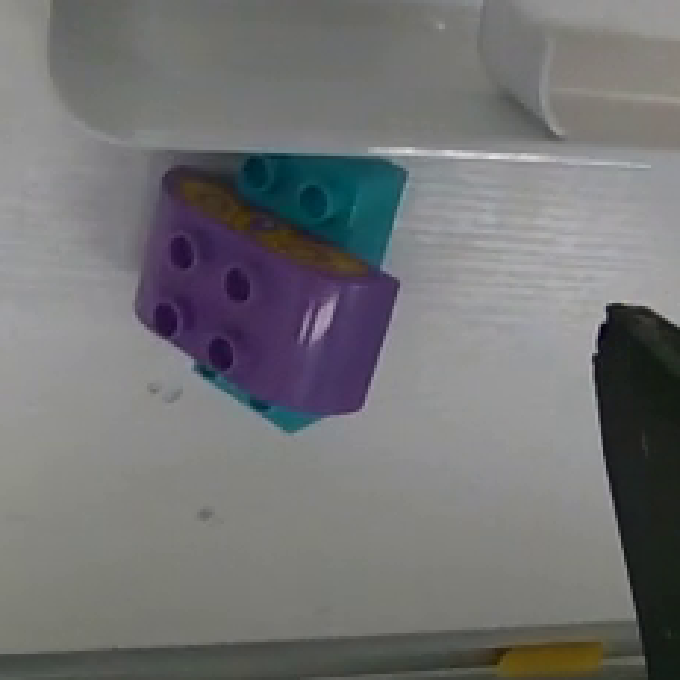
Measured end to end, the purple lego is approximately 5.6 cm.
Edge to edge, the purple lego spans 3.5 cm.
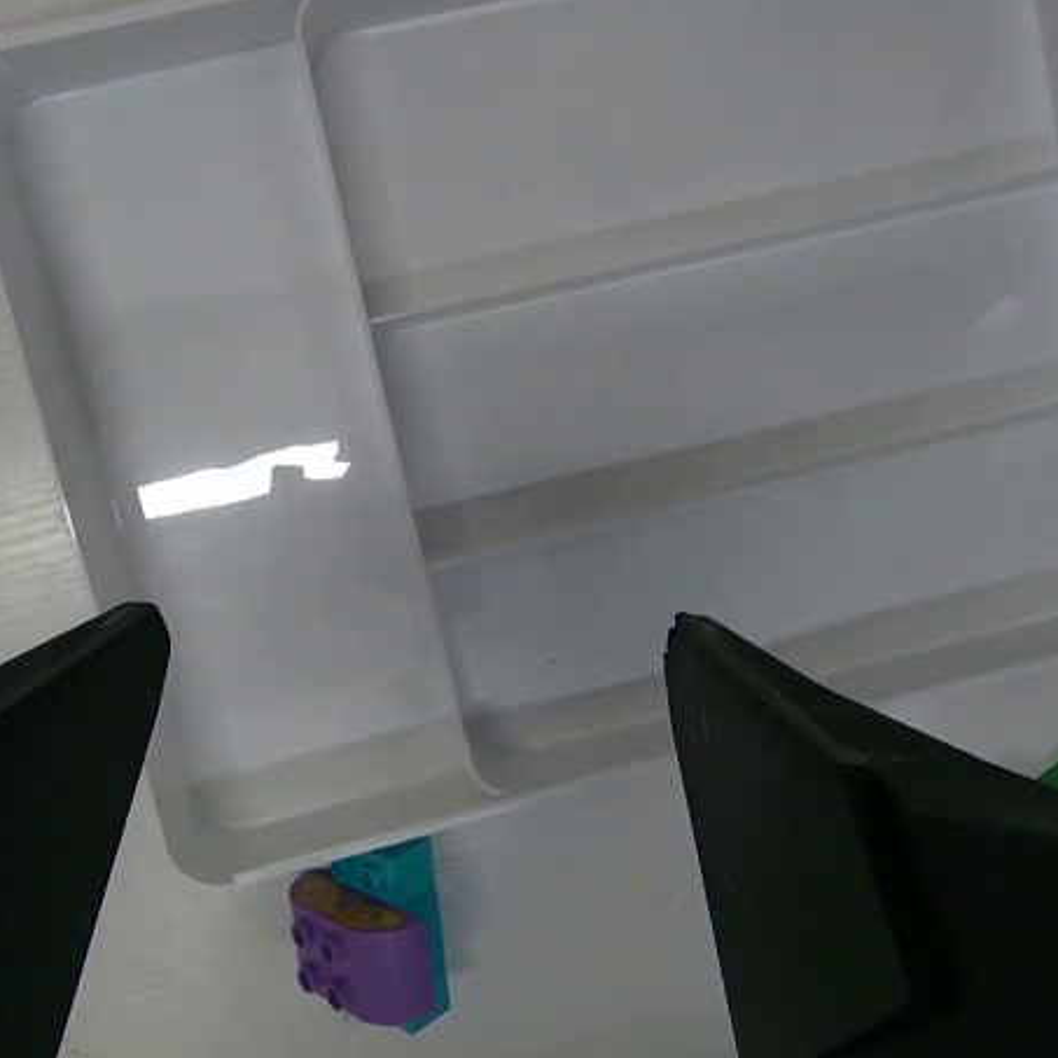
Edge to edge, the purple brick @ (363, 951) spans 5.1 cm.
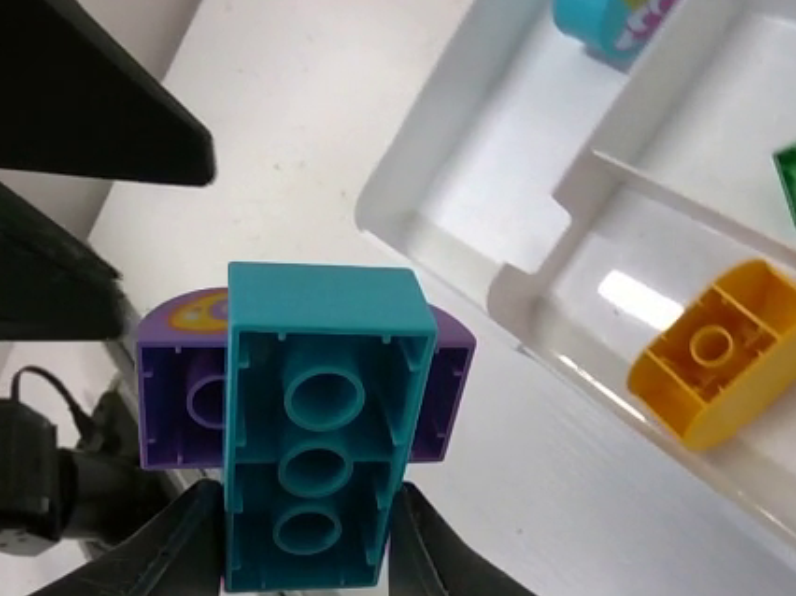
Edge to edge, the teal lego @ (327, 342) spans 2.9 cm.
